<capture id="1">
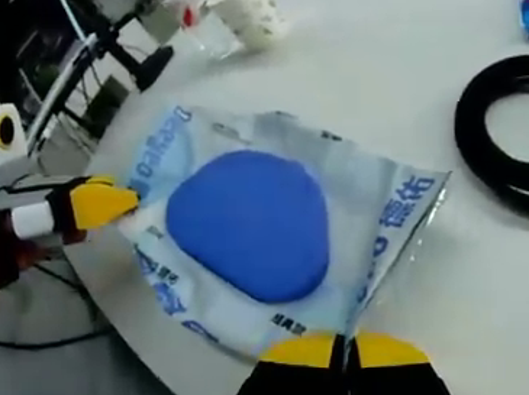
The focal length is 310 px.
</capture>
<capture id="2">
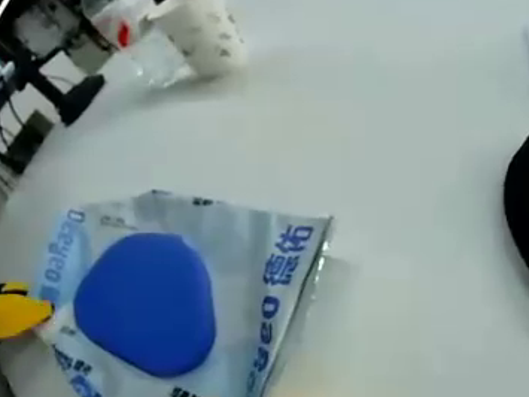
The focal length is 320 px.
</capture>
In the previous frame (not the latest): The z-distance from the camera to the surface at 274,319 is 135 mm.
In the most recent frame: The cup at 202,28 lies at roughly 227 mm from the camera.
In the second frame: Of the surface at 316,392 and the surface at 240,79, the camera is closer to the surface at 316,392.
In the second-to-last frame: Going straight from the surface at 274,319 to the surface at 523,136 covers 165 mm.
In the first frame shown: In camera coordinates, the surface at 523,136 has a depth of 123 mm.
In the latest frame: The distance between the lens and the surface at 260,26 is 317 mm.
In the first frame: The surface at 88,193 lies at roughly 183 mm from the camera.
